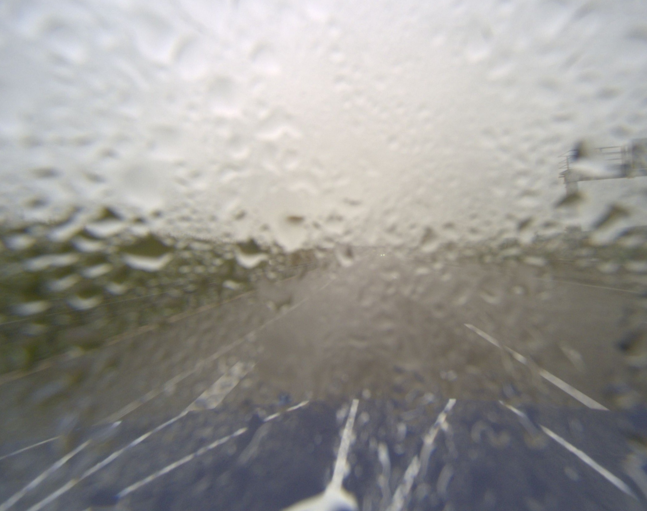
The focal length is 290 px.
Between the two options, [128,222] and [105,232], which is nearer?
[105,232]

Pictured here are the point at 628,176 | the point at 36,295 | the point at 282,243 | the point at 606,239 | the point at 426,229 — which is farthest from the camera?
the point at 282,243

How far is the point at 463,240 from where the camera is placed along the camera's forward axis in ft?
9.12

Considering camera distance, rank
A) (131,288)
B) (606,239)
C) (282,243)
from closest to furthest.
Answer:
(131,288), (606,239), (282,243)

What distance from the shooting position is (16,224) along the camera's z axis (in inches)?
507

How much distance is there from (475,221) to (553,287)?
319 cm

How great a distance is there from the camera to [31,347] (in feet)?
16.5

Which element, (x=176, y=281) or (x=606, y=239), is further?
(x=606, y=239)

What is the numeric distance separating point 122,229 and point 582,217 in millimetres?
24400

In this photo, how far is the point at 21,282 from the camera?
31.9ft

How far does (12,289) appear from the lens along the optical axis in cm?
917

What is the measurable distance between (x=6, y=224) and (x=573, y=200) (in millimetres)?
24931

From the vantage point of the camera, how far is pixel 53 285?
1017cm

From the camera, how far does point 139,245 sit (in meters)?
16.8

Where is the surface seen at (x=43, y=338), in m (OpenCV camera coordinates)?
(-4.44, 1.34, 5.18)

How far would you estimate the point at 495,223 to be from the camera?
9.20 ft

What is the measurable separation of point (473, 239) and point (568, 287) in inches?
115

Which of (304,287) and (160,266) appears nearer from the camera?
(304,287)

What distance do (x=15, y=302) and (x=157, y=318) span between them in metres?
3.50

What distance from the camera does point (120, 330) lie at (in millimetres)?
7612

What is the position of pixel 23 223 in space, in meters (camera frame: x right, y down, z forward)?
(-11.73, -1.27, 12.91)

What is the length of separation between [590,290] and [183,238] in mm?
22807

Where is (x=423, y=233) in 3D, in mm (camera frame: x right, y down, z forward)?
(1326, -284, 3584)
